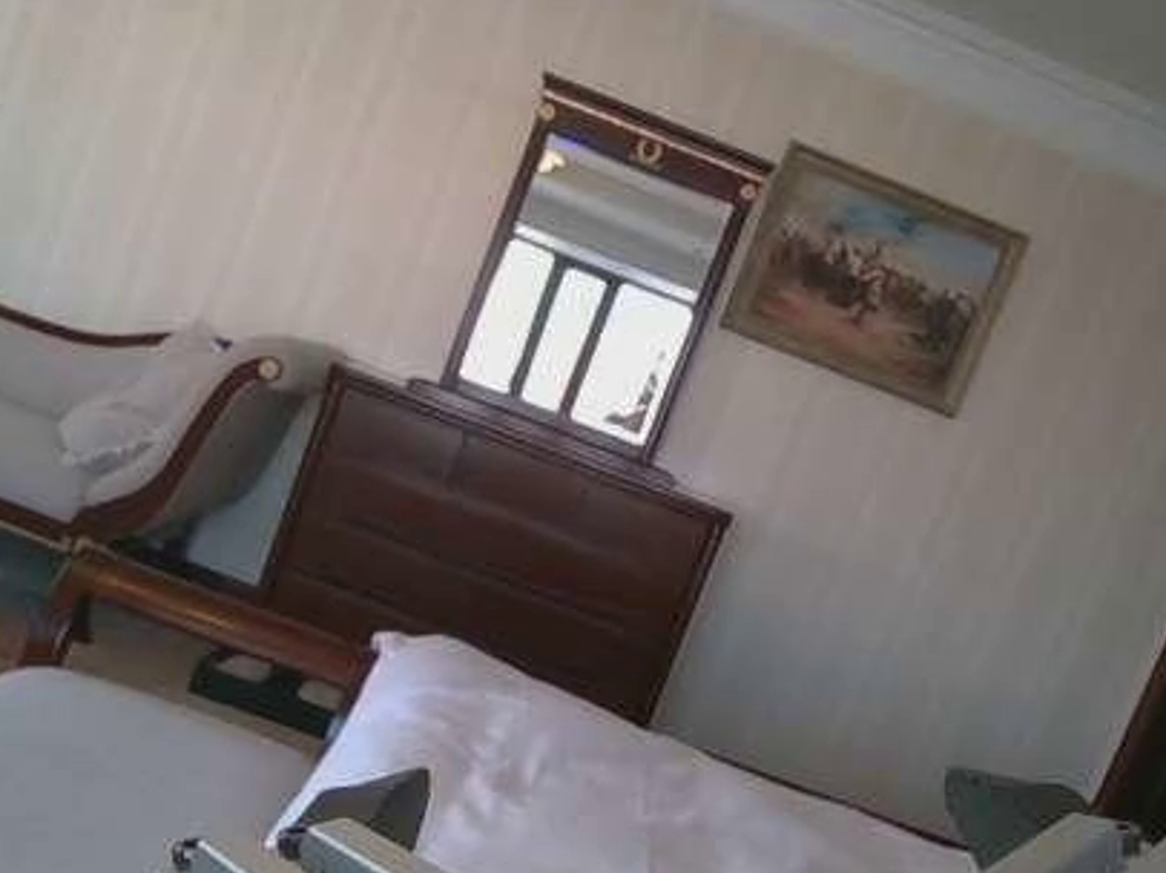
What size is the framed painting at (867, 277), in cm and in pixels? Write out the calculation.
Real size ≈ 80.8 cm
Endpoints: (753, 232), (990, 327)
Apparent size = √((990 − 753)² + (327 − 232)²) = 255 px
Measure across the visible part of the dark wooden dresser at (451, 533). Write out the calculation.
Real size ≈ 114.5 cm
Endpoints: (295, 482), (691, 613)
Apparent size = √((691 − 295)² + (613 − 482)²) = 417 px
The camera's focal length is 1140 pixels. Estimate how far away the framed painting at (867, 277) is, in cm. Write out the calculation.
Distance from the camera = focal length × real size ÷ apparent size = 1140 × 80.8 ÷ 255 = 361.2 cm
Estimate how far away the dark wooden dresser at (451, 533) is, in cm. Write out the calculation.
Distance from the camera = focal length × real size ÷ apparent size = 1140 × 114.5 ÷ 417 = 313.0 cm
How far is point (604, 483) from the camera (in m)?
3.12
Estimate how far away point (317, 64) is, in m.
3.41
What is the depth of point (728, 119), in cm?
347.2
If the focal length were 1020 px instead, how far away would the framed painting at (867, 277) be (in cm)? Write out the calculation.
Distance from the camera = focal length × real size ÷ apparent size = 1020 × 80.8 ÷ 255 = 323.2 cm
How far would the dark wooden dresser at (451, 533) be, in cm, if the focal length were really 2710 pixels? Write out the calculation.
Distance from the camera = focal length × real size ÷ apparent size = 2710 × 114.5 ÷ 417 = 744.1 cm
